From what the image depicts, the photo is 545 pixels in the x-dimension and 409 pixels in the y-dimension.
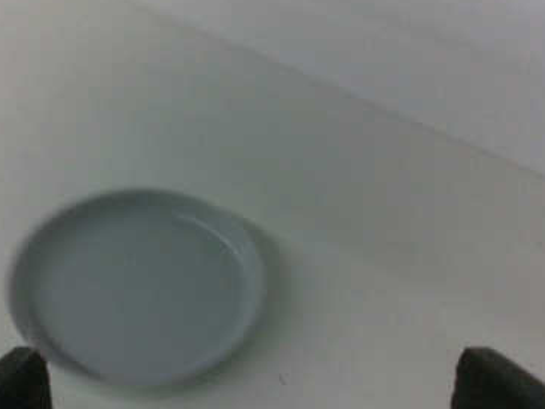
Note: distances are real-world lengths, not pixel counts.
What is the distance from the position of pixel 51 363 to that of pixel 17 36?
1.422 ft

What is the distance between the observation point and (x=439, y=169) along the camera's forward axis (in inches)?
26.06

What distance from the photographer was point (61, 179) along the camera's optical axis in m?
0.58

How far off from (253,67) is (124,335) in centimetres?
37.7

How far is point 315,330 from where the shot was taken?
50.7 cm

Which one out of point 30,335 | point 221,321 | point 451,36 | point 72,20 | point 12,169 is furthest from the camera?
point 72,20

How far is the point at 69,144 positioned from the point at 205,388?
281 millimetres

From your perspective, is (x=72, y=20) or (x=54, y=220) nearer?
(x=54, y=220)

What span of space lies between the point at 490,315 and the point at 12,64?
1.704 feet

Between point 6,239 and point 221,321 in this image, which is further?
point 6,239

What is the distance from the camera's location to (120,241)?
53.4cm

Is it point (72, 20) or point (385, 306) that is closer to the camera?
point (385, 306)

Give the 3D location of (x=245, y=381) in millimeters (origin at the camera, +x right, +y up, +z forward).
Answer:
(-19, -123, 466)

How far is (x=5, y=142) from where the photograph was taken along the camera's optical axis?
0.60 m

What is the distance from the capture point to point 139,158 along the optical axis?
61.5 centimetres

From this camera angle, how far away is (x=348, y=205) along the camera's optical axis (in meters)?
0.61

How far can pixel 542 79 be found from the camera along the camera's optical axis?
61.9cm

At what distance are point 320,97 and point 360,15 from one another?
0.307 feet

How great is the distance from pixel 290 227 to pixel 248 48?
275 mm

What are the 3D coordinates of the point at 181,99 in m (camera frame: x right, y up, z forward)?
(-0.093, 0.108, 0.688)

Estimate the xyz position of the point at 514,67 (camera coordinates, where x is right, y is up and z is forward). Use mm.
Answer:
(213, 121, 625)

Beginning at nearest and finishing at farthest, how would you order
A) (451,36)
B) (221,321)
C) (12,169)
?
(221,321) < (12,169) < (451,36)

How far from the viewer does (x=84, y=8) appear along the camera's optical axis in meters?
0.79
